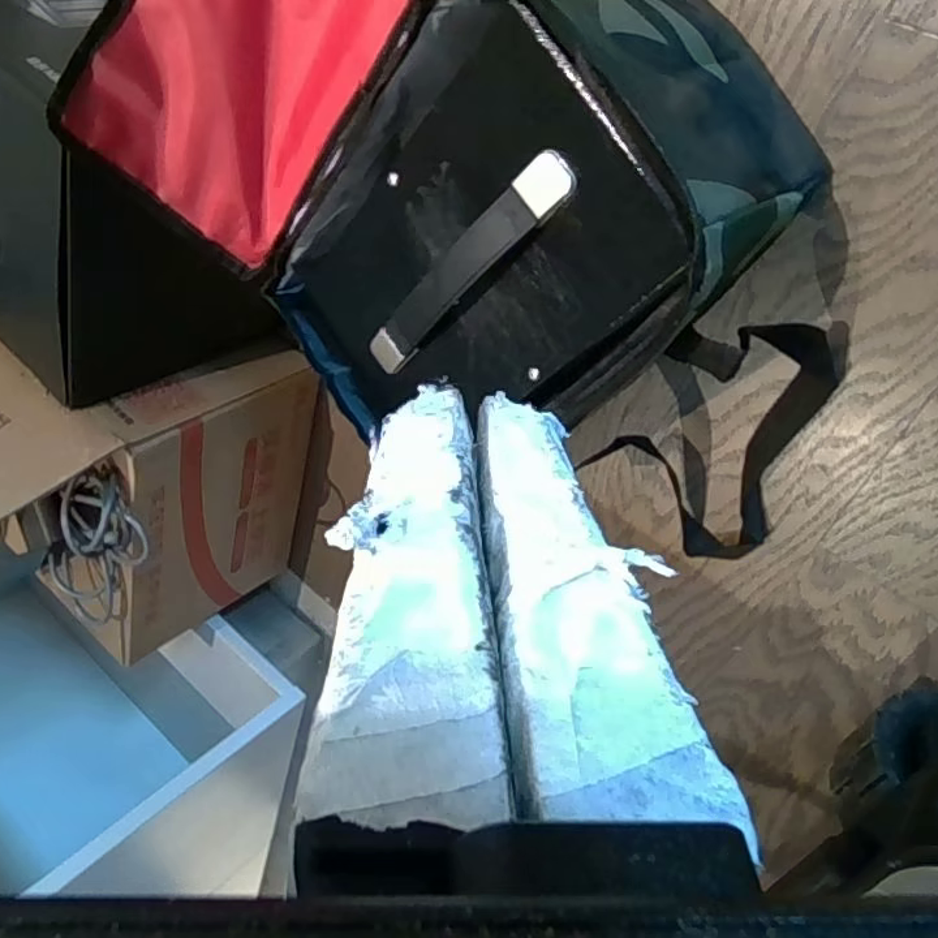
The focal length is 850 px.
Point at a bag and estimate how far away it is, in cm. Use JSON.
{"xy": [495, 177], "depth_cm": 46.5}
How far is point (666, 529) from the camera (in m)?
0.659
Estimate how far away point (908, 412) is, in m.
0.512
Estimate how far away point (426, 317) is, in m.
0.534
